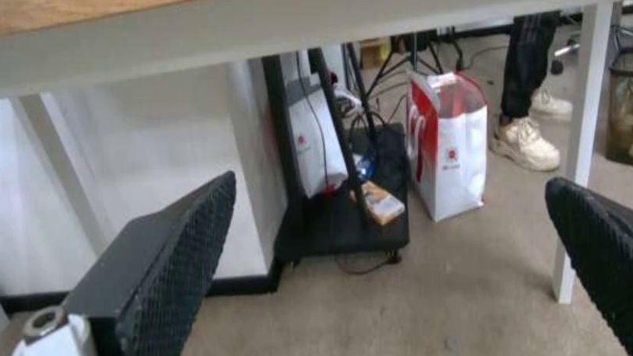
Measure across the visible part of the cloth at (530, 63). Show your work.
Actual size ≈ 15.7 cm
Edge pixels: (506, 58), (547, 67)
Apparent size = √((547 - 506)² + (67 - 58)²) = 42 px
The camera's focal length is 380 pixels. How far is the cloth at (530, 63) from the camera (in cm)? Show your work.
Depth = focal length · actual size / apparent size = 380 · 15.7 / 42 = 142.0 cm
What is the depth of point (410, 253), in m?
1.185
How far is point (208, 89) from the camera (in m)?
0.917
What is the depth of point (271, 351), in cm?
101.4
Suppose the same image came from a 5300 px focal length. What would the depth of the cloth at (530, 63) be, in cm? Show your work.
Depth = focal length · actual size / apparent size = 5300 · 15.7 / 42 = 1981.2 cm
